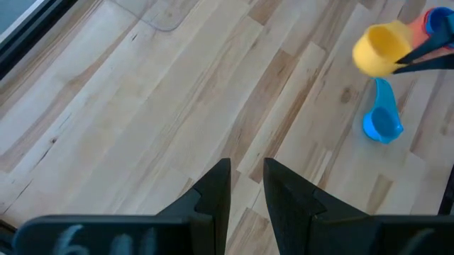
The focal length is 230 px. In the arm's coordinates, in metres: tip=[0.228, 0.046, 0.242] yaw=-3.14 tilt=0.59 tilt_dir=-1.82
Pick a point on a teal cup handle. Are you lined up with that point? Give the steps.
Teal cup handle: at (381, 125)
Where the gripper would land: (209, 177)
Offset right in the image ≈ 0.303 m
Offset up in the image ≈ 0.092 m
Image right, in the arm's axes = (cos(yaw), sin(yaw)) = (cos(-3.14), sin(-3.14)) = (-1.000, -0.002)
Image up, in the arm's axes = (-sin(yaw), cos(yaw)) = (0.002, -1.000)
Move = offset right × image right + offset up × image up = 0.303 × (-1.000, -0.002) + 0.092 × (0.002, -1.000) = (-0.303, -0.093) m
New position = tip + move = (0.228, 0.046) + (-0.303, -0.093) = (-0.075, -0.047) m
Length of the move = √((-0.303)² + (-0.093)²) = 0.317 m
Lined up (within 0.02 m)? 0.317 ≥ 0.02, so no
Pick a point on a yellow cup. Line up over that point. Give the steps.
Yellow cup: at (384, 44)
Where the gripper would land: (209, 177)
Offset right in the image ≈ 0.246 m
Offset up in the image ≈ 0.191 m
Image right, in the arm's axes = (cos(yaw), sin(yaw)) = (cos(-3.14), sin(-3.14)) = (-1.000, -0.002)
Image up, in the arm's axes = (-sin(yaw), cos(yaw)) = (0.002, -1.000)
Move = offset right × image right + offset up × image up = 0.246 × (-1.000, -0.002) + 0.191 × (0.002, -1.000) = (-0.246, -0.191) m
New position = tip + move = (0.228, 0.046) + (-0.246, -0.191) = (-0.018, -0.145) m
Length of the move = √((-0.246)² + (-0.191)²) = 0.311 m
Lined up to begin with (within 0.02 m)? 0.311 ≥ 0.02, so no
